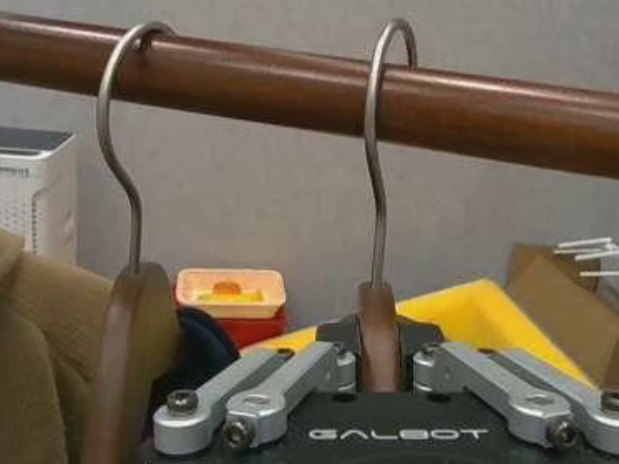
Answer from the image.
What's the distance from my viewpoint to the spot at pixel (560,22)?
Estimated at 175.7 centimeters.
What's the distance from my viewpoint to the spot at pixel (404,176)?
Estimated at 184.1 centimeters.
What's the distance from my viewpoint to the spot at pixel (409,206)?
Estimated at 187.6 centimeters.
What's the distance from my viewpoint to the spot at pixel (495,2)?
Estimated at 172.1 centimeters.
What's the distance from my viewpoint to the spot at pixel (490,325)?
Estimated at 162.8 centimeters.
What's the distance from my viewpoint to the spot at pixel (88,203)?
Estimated at 180.2 centimeters.
